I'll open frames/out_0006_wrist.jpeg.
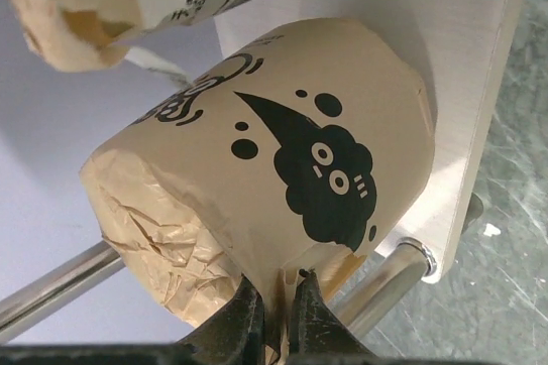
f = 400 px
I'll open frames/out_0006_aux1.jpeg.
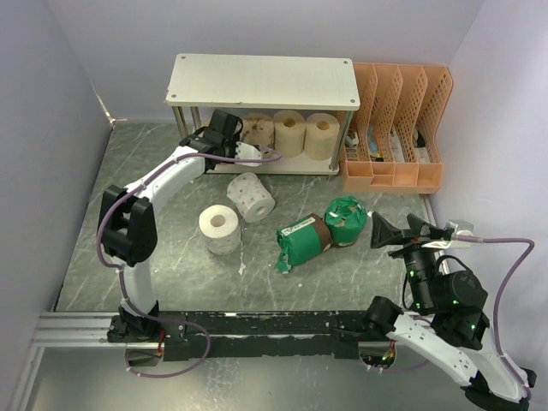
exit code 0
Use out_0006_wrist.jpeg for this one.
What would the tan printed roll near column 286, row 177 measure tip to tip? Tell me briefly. I'd guess 14 cm.
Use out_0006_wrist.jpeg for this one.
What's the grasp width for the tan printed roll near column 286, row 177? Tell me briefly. Close to 9 cm.
